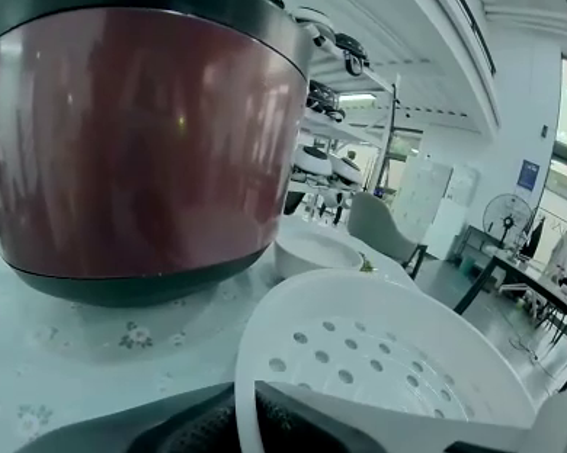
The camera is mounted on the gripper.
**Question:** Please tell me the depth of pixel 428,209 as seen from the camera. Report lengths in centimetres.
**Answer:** The estimated depth of pixel 428,209 from the camera is 409.3 cm.

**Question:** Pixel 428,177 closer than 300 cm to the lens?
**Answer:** No.

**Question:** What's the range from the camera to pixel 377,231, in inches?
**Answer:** Measured from the camera, pixel 377,231 is 47.2 in away.

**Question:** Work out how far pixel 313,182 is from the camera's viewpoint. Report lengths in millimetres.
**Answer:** The range from the camera to pixel 313,182 is 1468 mm.

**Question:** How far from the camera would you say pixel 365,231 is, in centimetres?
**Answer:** Measured from the camera, pixel 365,231 is 126.4 cm away.

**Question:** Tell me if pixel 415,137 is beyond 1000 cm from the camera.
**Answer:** No.

